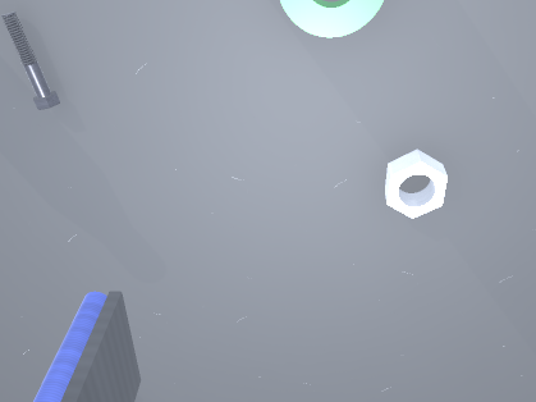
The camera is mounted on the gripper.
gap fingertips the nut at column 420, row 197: 31.6cm
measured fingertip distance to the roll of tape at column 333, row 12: 27.4cm
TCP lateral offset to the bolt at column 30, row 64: left by 18.2cm
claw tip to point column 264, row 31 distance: 29.7cm
